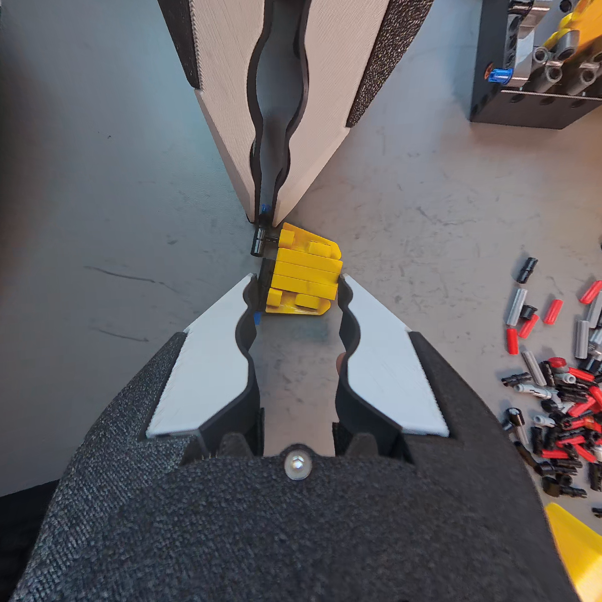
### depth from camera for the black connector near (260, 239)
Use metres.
0.147 metres

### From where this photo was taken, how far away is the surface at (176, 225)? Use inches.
6.1 inches

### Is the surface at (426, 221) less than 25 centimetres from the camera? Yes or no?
Yes

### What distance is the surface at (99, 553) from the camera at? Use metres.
0.041 metres

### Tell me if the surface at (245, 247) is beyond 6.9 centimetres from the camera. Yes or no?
Yes

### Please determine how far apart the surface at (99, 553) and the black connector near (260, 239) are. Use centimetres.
13.1 centimetres

